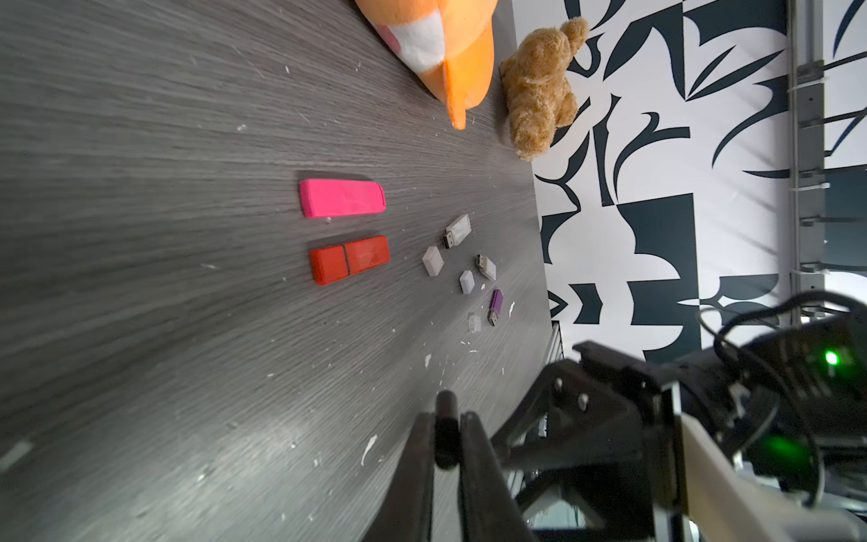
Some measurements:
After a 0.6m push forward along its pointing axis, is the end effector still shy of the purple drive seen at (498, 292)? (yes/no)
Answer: No.
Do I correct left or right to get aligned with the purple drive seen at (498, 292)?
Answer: right
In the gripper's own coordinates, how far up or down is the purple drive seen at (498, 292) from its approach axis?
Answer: Down 0.122m.
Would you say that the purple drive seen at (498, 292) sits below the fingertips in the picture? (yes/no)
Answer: No.
